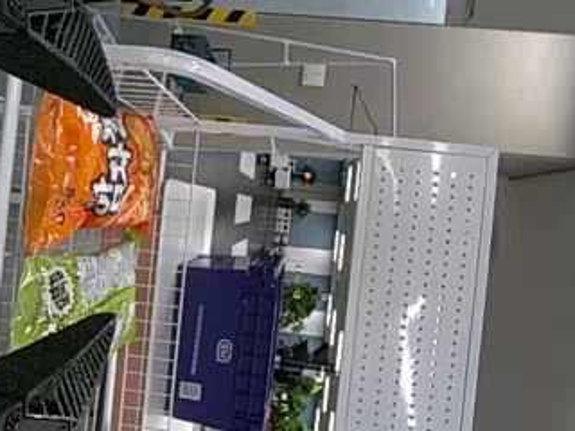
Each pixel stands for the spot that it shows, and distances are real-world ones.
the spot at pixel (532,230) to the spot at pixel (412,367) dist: 251.4 cm
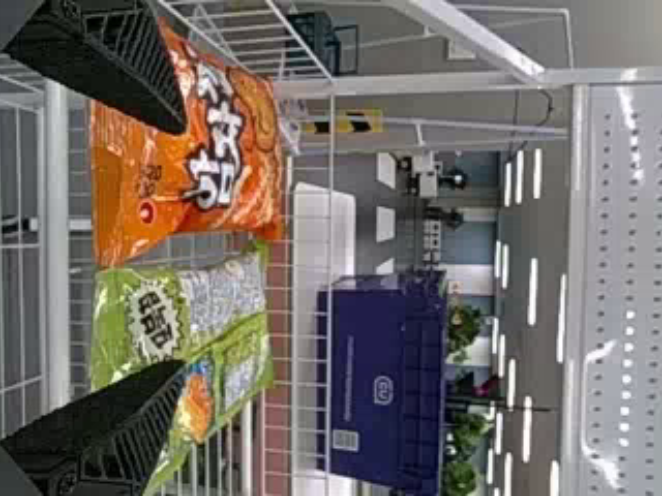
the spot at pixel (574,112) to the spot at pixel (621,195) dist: 9.5 cm
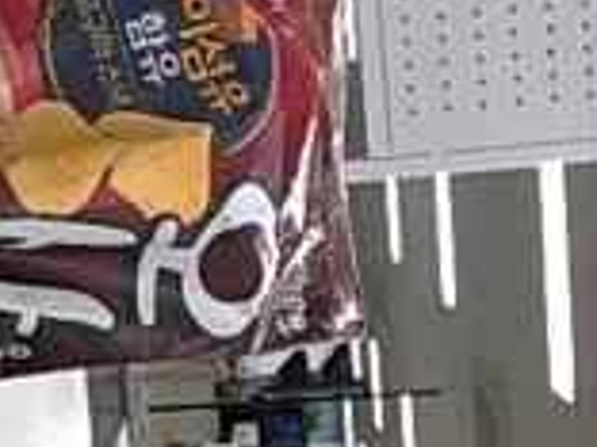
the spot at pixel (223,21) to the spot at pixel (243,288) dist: 7.8 cm
